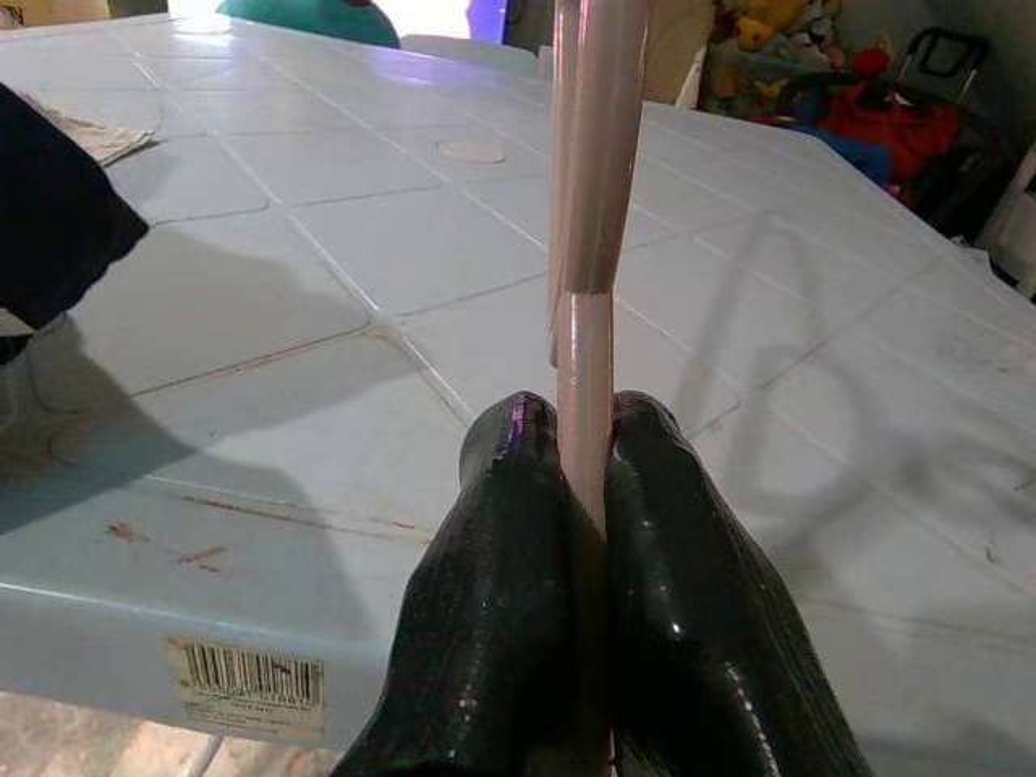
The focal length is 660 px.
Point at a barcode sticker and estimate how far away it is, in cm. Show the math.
Position in the image: (235, 688)
Endpoints: (175, 680), (324, 703)
Size in the image = sqrt((324 - 175)**2 + (703 - 680)**2) = 151 px
Physical size ~ 3.3 cm
Depth = focal length * physical size / size in the image = 660 * 3.3 / 151 = 14.4 cm
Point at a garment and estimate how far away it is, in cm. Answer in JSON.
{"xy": [67, 225], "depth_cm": 14.1}
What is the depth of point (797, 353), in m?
0.297
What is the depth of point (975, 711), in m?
0.159
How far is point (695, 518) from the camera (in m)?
0.065
